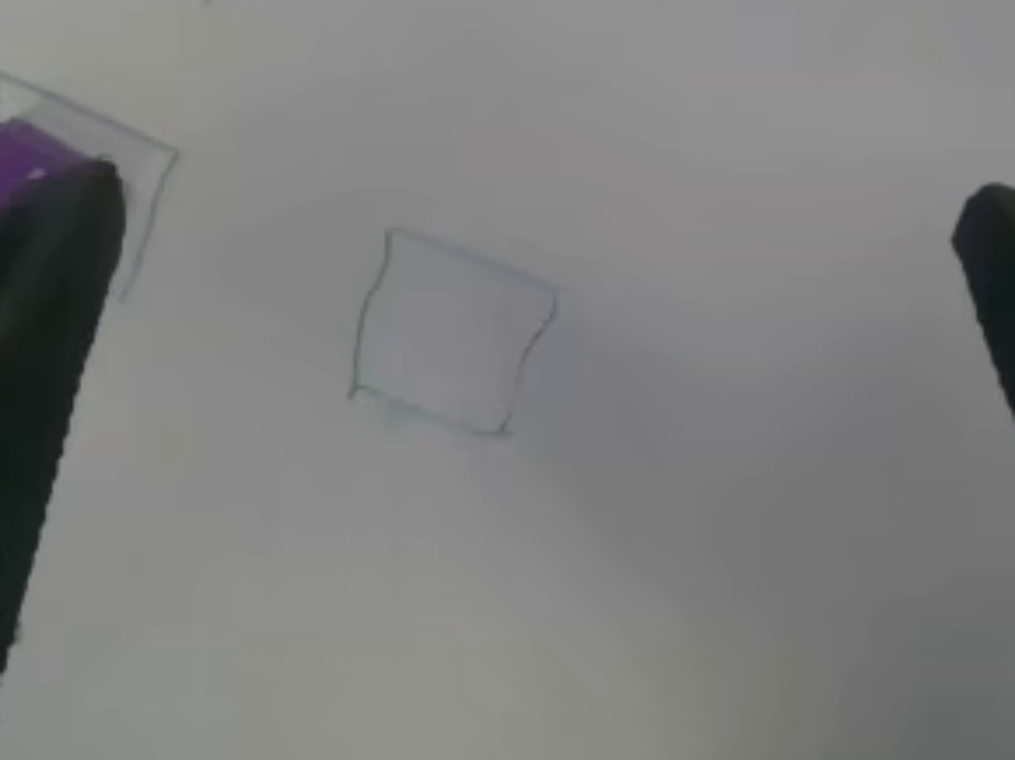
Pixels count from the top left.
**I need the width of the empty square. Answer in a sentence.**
A grasp on the empty square requires a jaw opening of about 47mm.

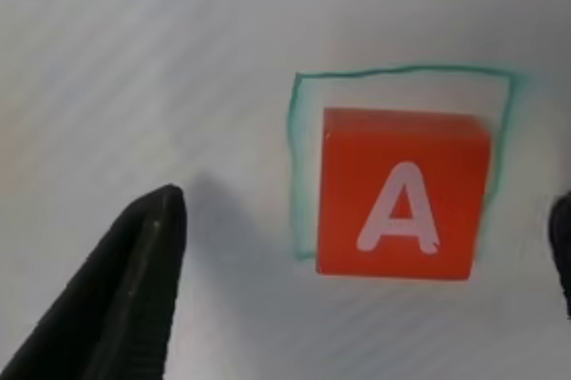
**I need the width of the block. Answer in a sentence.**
A grasp on the block requires a jaw opening of about 30mm.

